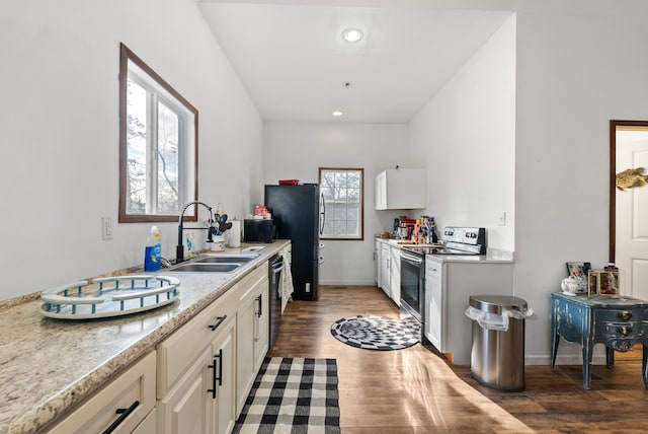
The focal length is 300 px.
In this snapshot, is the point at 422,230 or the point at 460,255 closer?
the point at 460,255

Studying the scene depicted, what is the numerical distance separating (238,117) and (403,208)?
8.87 ft

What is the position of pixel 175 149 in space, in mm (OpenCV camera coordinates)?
(-1159, -526, 2342)

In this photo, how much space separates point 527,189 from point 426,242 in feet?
5.48

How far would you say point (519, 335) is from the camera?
2141 millimetres

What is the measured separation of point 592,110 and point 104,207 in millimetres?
3578

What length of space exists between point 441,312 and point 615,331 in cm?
112

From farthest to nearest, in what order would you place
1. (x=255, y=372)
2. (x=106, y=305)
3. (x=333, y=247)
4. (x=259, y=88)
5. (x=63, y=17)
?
(x=333, y=247)
(x=259, y=88)
(x=255, y=372)
(x=63, y=17)
(x=106, y=305)

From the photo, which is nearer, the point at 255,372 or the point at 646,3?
the point at 255,372

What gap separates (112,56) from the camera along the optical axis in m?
1.45

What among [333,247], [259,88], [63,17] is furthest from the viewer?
[333,247]

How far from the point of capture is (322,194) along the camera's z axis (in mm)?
5387

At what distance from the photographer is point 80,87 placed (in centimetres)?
124

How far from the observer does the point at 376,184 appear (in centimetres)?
534

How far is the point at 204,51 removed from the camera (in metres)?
2.61

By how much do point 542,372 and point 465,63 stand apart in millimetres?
3081

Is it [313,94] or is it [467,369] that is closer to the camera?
[467,369]

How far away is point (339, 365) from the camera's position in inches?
95.7

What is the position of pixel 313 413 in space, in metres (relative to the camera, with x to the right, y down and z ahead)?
(-0.07, 1.20, 1.84)

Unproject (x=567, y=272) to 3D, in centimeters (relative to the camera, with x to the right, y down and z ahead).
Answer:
(205, 47, 253)

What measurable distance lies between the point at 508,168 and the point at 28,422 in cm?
302

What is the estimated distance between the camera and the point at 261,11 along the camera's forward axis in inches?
98.9

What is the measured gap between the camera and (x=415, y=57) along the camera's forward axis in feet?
10.5
